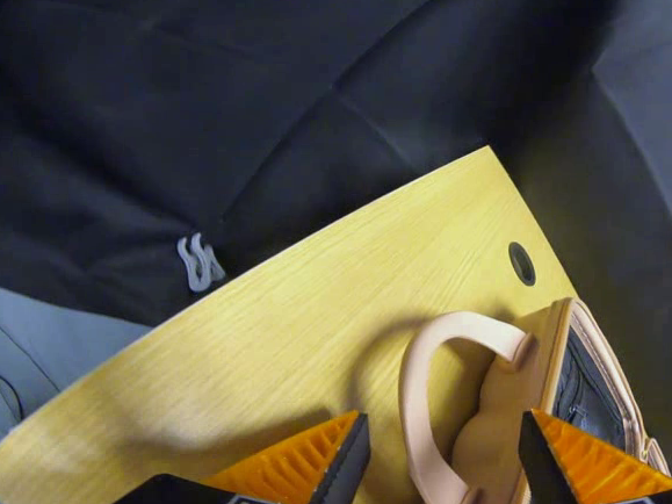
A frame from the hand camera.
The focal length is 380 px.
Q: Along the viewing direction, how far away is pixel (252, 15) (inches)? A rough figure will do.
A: It's roughly 12 in from the lens.
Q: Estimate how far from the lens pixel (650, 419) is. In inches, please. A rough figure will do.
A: Roughly 16 in.
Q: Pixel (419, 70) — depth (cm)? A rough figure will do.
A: I'd estimate 39 cm.
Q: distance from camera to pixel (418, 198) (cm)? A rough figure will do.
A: 25 cm or so.
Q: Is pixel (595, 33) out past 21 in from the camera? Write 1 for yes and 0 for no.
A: 0
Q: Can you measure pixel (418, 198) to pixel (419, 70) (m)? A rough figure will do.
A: approx 0.25 m
